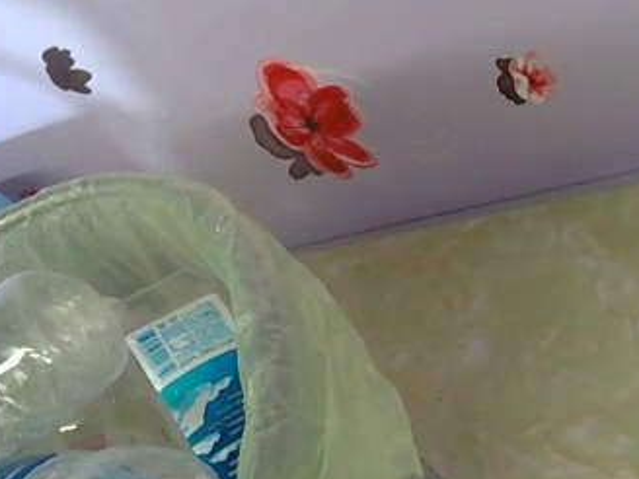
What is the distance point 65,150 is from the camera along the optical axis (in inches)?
24.71

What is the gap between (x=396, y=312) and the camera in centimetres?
56.6

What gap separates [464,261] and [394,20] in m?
0.184

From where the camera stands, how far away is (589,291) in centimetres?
49.3

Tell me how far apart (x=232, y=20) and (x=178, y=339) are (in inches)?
10.53

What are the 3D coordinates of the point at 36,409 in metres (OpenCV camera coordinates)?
(-0.111, 0.067, 0.305)

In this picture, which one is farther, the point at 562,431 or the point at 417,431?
the point at 417,431

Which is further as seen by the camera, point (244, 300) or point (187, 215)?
point (187, 215)

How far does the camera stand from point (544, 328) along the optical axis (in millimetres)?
493

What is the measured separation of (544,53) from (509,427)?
0.786ft

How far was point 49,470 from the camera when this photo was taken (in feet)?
0.919

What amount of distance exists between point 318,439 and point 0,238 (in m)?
0.205

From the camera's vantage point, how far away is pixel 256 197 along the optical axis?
0.640 meters

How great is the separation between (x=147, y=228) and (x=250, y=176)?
30.3 centimetres

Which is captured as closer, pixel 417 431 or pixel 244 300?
pixel 244 300

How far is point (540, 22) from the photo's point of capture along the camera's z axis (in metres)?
0.463

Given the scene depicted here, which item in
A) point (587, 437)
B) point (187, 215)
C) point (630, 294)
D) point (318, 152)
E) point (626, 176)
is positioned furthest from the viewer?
point (318, 152)

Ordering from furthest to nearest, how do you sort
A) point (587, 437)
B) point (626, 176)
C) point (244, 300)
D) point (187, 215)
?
point (626, 176)
point (587, 437)
point (187, 215)
point (244, 300)

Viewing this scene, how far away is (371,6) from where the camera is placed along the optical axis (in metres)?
0.475

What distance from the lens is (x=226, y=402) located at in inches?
11.29

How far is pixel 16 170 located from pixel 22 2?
182 mm

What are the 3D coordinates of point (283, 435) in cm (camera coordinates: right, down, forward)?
(-0.9, 5.1, 19.8)

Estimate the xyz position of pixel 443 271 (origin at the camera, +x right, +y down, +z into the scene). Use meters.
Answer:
(0.093, 0.024, 0.565)
